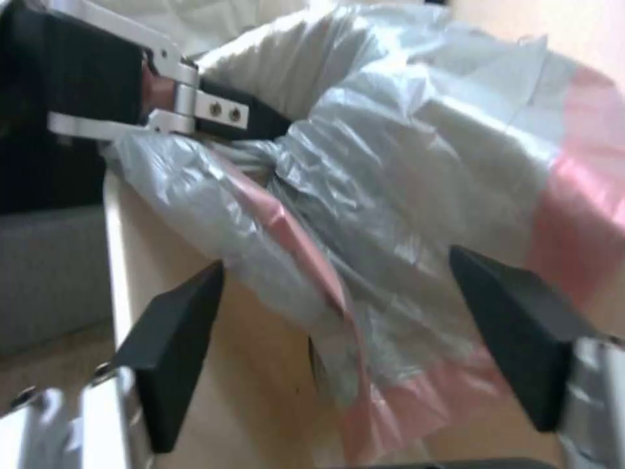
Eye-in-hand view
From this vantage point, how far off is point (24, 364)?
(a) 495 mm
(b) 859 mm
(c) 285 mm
a
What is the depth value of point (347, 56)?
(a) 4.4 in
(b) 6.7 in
b
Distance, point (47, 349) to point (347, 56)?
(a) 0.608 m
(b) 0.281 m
a
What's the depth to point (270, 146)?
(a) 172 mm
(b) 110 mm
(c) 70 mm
a
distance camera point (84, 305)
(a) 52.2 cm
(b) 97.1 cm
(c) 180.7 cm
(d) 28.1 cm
a
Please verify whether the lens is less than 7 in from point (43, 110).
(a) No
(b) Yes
b
